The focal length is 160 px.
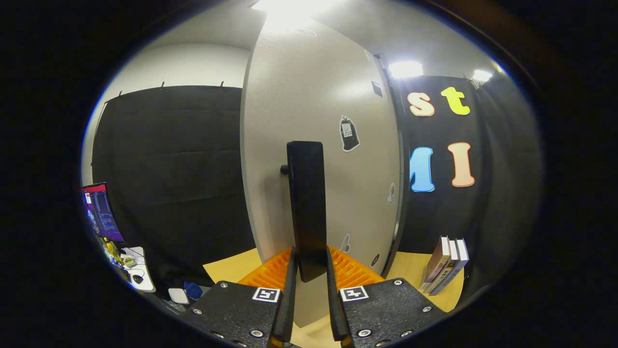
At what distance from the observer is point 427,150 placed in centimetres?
78.7

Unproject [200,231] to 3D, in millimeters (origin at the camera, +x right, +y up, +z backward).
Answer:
(-830, -430, -890)

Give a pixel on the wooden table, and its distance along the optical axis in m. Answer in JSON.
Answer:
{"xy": [410, 270], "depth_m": 0.498}

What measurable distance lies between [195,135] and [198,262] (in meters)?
1.124

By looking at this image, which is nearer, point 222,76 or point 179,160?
point 179,160

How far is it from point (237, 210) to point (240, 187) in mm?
201

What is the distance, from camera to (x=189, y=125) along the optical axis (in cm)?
82.4

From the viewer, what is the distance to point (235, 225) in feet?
3.522

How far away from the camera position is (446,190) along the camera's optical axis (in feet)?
2.316

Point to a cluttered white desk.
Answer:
[137, 270]

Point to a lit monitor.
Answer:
(99, 212)

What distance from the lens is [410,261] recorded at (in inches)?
22.44

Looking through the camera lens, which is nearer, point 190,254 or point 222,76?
point 190,254

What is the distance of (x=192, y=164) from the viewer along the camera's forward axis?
0.868 metres

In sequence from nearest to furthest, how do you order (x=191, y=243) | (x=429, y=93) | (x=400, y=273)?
(x=400, y=273)
(x=429, y=93)
(x=191, y=243)

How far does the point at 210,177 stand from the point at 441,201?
1.543 metres

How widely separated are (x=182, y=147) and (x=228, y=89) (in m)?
0.673

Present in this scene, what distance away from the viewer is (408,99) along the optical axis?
2.655 ft

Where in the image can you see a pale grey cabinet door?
(318, 121)

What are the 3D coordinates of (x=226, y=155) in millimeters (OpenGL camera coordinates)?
(-642, 211, -1035)

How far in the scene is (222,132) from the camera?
3.300 feet
